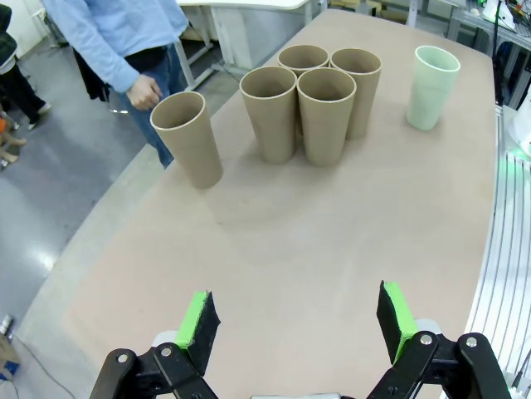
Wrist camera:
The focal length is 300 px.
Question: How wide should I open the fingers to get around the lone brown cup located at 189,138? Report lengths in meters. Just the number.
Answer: 0.07

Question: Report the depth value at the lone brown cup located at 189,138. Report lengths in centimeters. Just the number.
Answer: 43

